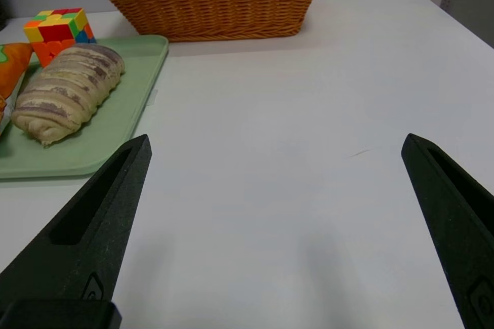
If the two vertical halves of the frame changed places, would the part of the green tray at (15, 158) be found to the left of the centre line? no
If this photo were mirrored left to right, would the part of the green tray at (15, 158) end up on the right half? yes
